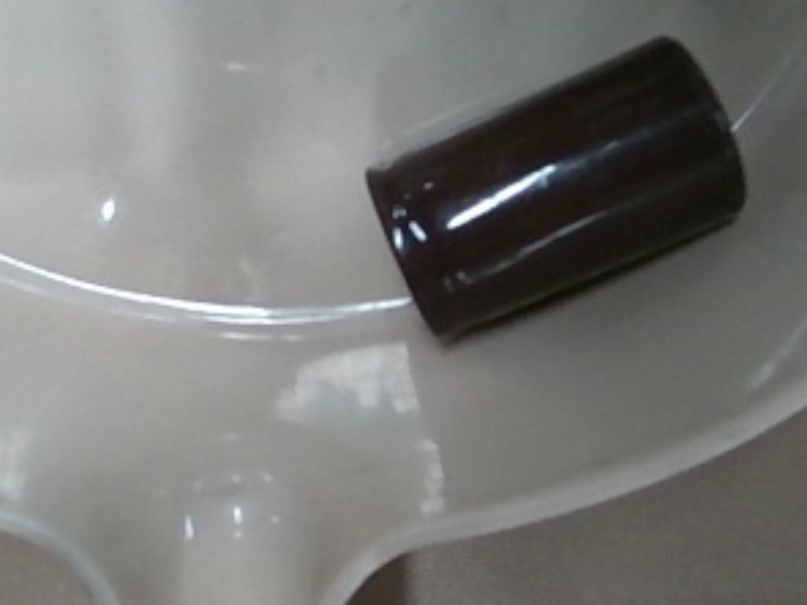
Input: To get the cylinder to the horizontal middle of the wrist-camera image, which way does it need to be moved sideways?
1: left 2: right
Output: 1
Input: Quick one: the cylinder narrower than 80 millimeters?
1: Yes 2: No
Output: 1
